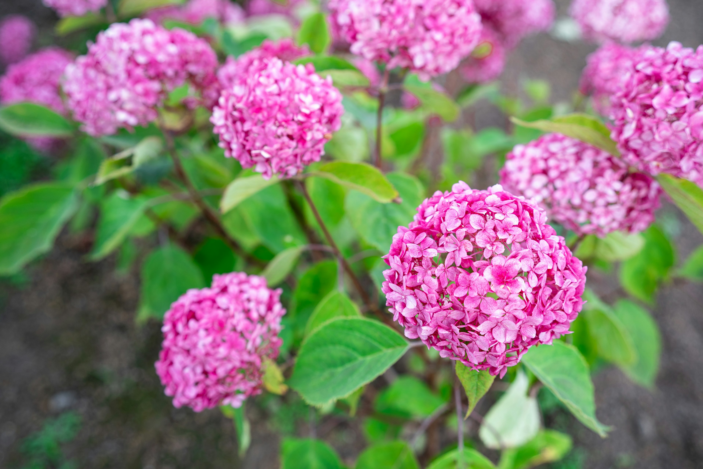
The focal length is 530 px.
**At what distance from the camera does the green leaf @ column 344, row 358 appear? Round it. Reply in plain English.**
From the viewpoint of this photo, the green leaf @ column 344, row 358 is 13 inches away.

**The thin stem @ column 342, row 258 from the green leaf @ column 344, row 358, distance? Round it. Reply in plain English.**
Measured point to point, the thin stem @ column 342, row 258 and the green leaf @ column 344, row 358 are 4 inches apart.

